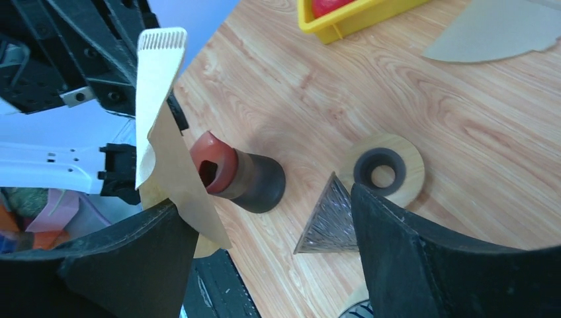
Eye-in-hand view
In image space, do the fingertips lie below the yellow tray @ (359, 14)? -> Yes.
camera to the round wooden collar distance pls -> From where the picture was taken, the round wooden collar is about 34.2 cm away.
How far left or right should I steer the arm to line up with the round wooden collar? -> Lining my fingers up with the round wooden collar takes a sideways move of 13.5 cm to the right.
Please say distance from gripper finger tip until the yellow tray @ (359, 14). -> Distance from the fingertips to the yellow tray: 36.5 cm.
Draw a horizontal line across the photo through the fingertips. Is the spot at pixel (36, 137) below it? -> No.
